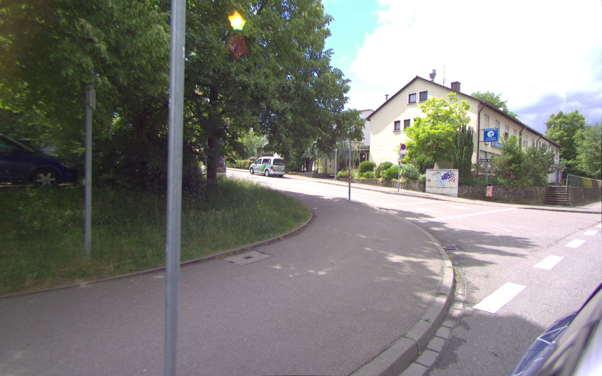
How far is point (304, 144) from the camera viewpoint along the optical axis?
1270 cm

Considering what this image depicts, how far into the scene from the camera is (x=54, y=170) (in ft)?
30.1

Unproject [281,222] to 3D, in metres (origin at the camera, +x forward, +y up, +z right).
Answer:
(7.83, -0.92, -0.39)

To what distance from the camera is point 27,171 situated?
853 cm

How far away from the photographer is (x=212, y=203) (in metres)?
9.08

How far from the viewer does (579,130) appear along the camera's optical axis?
54.8 metres

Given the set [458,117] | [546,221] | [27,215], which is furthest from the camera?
[458,117]

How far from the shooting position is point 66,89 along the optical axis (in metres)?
5.25

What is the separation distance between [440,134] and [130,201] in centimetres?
2095

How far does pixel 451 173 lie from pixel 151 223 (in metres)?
19.4

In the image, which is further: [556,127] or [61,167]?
[556,127]

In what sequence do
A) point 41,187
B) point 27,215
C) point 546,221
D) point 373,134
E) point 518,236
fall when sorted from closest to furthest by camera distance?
point 27,215
point 41,187
point 518,236
point 546,221
point 373,134

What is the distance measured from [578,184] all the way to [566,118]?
4026 centimetres

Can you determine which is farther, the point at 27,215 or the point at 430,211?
the point at 430,211

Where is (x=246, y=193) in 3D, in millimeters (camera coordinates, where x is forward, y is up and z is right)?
(11463, -317, -1850)

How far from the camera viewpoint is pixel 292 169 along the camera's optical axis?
3301 centimetres

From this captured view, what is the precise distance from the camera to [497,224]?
10518 mm

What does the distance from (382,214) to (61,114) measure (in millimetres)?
9154

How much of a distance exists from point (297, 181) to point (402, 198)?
8968 millimetres

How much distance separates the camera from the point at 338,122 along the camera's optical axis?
10.9 meters

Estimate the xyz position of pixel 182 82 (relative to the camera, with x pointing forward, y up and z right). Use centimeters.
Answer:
(179, 56, -66)

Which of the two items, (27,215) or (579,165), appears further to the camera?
(579,165)

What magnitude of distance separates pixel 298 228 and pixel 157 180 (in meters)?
4.54
